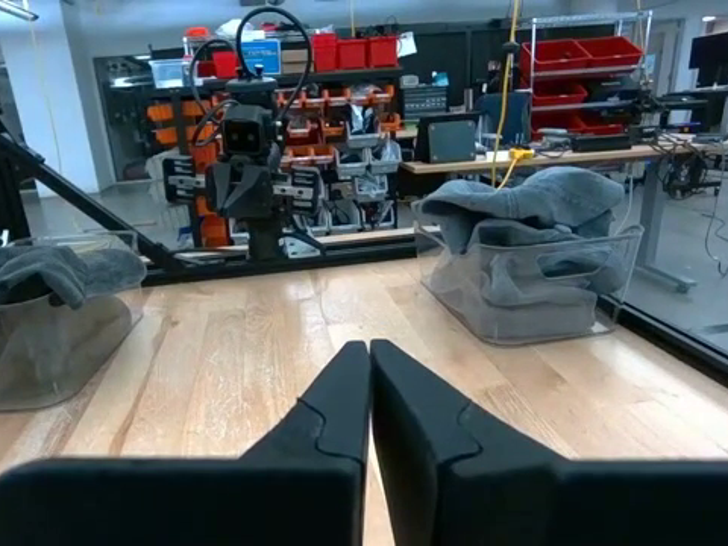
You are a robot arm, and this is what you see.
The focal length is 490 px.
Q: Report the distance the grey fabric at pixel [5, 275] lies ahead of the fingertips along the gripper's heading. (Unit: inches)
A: 11.5 in
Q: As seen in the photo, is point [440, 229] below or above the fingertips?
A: above
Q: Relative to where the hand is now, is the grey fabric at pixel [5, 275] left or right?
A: left
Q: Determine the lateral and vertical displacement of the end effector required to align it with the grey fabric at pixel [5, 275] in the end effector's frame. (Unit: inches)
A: 11.1 in to the left / 3.6 in down
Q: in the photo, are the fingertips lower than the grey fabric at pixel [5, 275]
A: yes
